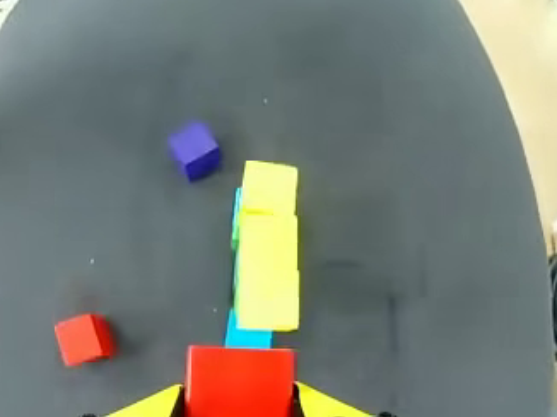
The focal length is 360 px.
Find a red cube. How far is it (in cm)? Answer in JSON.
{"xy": [86, 339], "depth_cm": 22.5}
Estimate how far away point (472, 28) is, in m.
0.383
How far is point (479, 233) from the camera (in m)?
0.298
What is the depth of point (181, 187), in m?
0.288
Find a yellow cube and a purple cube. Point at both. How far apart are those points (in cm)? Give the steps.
Yellow cube: pixel (267, 180), depth: about 19.7 cm
Purple cube: pixel (195, 149), depth: about 26.6 cm
Gap across the image: about 6.5 cm
Depth gap = 26.6 - 19.7 = 6.9 cm
Straight-line distance = sqrt(gap across the image^2 + depth gap^2) = sqrt(6.5^2 + 6.9^2) = 9.5 cm
